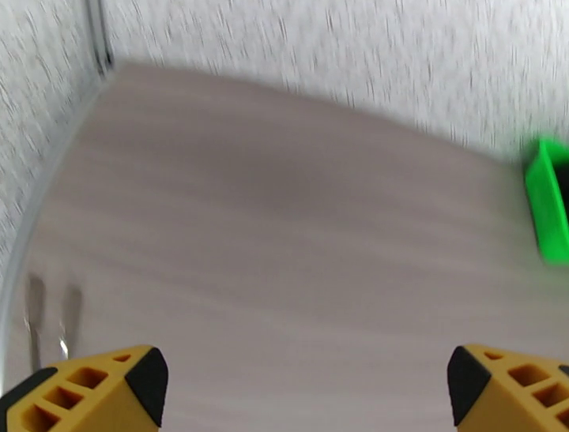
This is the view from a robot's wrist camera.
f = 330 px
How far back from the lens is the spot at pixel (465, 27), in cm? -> 36.1 centimeters
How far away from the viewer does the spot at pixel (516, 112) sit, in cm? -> 46.7 centimeters
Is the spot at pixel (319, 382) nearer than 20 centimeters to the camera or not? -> No
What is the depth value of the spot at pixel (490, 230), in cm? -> 47.8 centimeters
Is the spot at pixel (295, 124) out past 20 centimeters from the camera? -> Yes
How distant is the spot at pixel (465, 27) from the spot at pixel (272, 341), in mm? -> 492 millimeters
